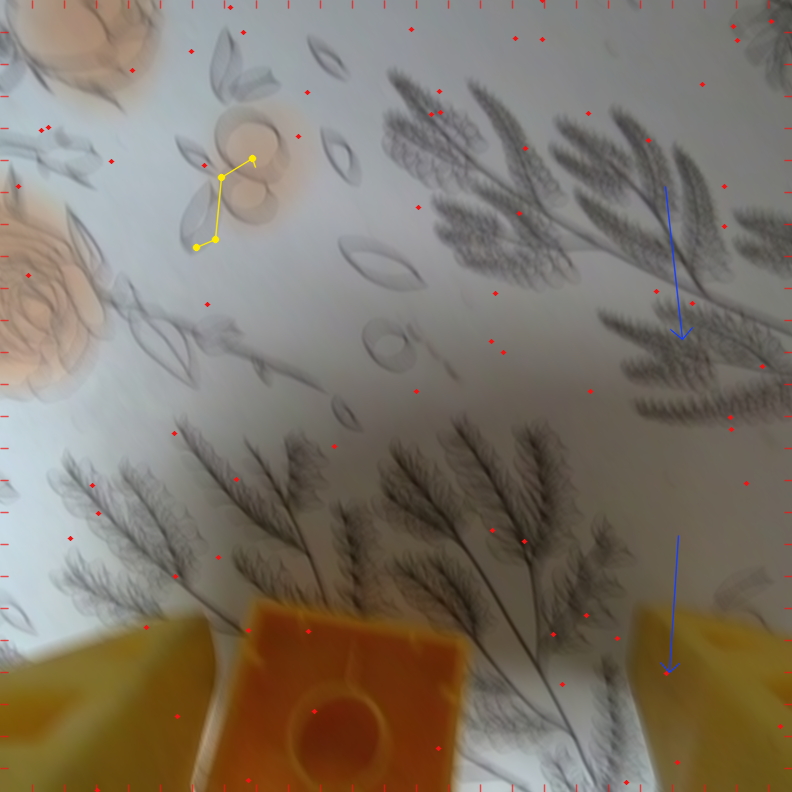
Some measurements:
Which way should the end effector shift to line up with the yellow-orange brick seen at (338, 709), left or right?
Confirmed: left.
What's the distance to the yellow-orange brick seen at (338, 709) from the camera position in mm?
Estimated at 90 mm.
